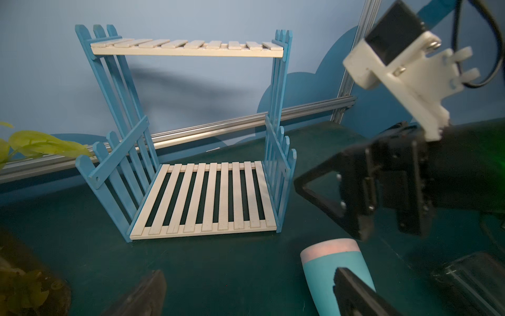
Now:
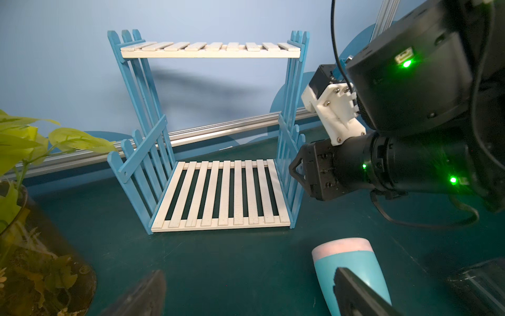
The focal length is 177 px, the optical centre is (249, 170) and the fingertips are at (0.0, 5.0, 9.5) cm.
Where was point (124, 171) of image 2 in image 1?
[96, 176]
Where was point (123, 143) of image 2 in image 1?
[95, 146]
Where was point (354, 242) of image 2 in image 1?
[342, 243]
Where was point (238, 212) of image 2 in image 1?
[223, 216]
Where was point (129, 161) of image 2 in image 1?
[101, 165]
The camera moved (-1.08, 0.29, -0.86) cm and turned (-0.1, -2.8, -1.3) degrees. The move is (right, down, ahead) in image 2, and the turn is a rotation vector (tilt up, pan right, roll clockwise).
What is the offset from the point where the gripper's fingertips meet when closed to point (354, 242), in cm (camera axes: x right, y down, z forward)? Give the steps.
Match in image 1: (342, 243)
Lens distortion: small
Without the rotation = (342, 243) rotated by (0.1, 2.8, 1.3) degrees = (352, 247)
Disparity in y = 247 - 242 = 5 px, too small to triangulate
Depth by eye ≈ 24.5 cm
Right of the camera ≈ 14.6 cm
Down from the camera ≈ 9.2 cm
From the fingertips = (right, down, depth) - fingertips = (14.6, 9.2, 24.5) - (0.0, 5.0, 9.5) = (14.6, 4.2, 15.0) cm
Between the fingers? no
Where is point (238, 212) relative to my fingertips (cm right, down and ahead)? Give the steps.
Match in image 1: (223, 216)
Lens distortion: small
Without the rotation = (223, 216) rotated by (0.1, 2.8, 1.3) degrees = (231, 215)
Disparity in x = 231 - 238 = -7 px, too small to triangulate
Depth by eye ≈ 35.3 cm
Right of the camera ≈ -2.2 cm
Down from the camera ≈ 7.8 cm
From the fingertips = (right, down, depth) - fingertips = (-2.2, 7.8, 35.3) - (0.0, 5.0, 9.5) = (-2.2, 2.8, 25.8) cm
Between the fingers? no
